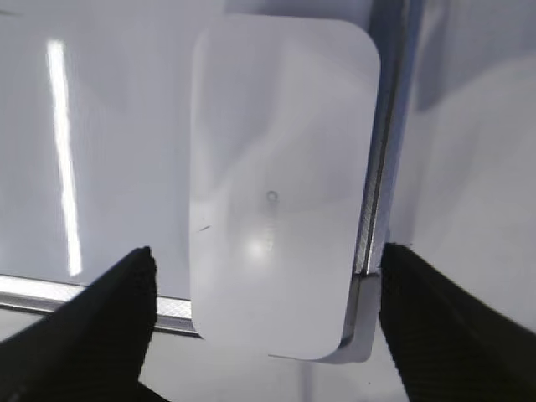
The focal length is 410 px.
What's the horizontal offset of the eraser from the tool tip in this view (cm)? right 0.6
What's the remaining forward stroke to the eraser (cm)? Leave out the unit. 2.8
